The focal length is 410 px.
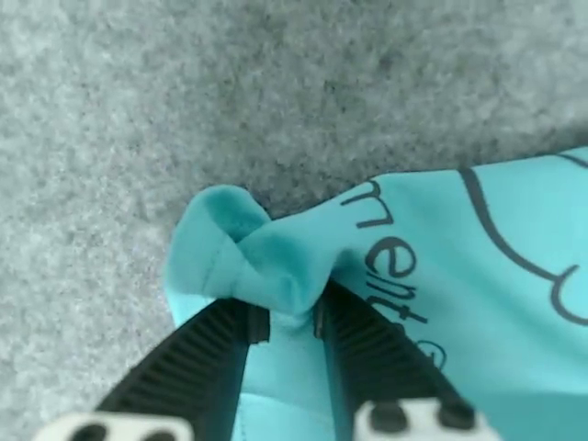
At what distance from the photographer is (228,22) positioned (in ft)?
0.343

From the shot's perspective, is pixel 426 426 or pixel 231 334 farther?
pixel 231 334

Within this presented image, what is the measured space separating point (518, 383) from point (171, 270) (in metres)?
0.103

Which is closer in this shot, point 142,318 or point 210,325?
point 210,325

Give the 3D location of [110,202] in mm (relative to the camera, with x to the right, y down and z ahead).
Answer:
(-52, -6, 119)

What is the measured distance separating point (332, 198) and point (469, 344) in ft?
0.184

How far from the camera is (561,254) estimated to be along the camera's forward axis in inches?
4.25

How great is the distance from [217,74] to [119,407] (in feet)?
0.263

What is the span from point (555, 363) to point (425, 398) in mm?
59

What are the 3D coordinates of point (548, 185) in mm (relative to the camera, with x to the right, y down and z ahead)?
(64, -9, 105)

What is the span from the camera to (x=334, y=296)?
11.3 centimetres

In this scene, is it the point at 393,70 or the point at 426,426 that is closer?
the point at 426,426

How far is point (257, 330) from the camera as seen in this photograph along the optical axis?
11.3 cm

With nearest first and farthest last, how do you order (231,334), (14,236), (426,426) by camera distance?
(426,426)
(231,334)
(14,236)

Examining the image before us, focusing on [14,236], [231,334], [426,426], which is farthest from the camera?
[14,236]

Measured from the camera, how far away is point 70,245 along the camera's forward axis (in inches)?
4.87

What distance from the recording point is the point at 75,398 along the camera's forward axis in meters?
0.141

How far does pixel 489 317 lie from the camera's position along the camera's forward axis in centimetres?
11.4

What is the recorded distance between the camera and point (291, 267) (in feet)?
0.366

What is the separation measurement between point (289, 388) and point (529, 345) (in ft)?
0.227

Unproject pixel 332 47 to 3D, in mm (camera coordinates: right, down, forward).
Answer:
(10, -44, 106)

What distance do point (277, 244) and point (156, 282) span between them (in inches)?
1.69

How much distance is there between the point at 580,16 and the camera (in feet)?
0.339
